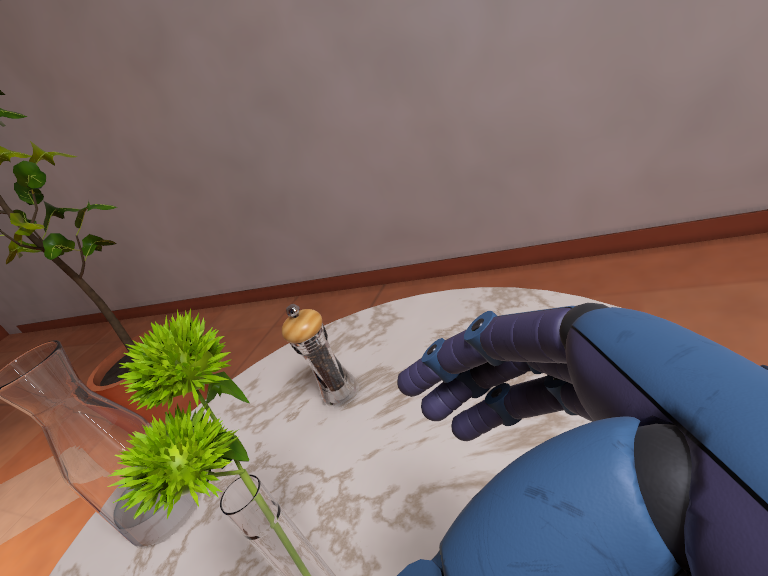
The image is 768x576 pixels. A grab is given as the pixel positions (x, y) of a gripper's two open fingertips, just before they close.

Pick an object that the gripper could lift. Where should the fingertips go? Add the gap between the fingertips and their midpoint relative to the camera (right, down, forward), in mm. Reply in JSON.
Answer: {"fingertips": [[275, 334], [329, 322]], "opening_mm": 79, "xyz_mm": [-102, 50, 579]}

